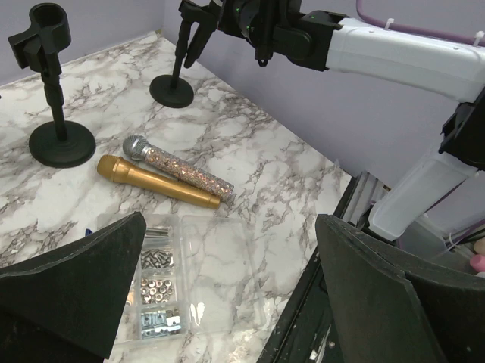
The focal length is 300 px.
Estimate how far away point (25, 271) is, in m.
0.078
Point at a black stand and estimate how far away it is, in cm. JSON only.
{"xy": [61, 143], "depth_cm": 54.8}
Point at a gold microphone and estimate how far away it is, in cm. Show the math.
Location: (118, 170)
Edges: (99, 162), (214, 208)
Size in the image = sqrt((214 - 99)^2 + (208 - 162)^2) = 124 px
Physical size: about 22.7 cm
Depth = focal length * physical size / size in the image = 300 * 22.7 / 124 = 54.9 cm
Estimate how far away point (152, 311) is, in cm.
45.7
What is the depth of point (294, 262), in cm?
60.4
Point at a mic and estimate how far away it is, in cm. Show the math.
Location: (137, 147)
Edges: (124, 140), (228, 196)
Size in the image = sqrt((228 - 124)^2 + (196 - 140)^2) = 118 px
Physical size: about 23.0 cm
Depth = focal length * physical size / size in the image = 300 * 23.0 / 118 = 58.5 cm
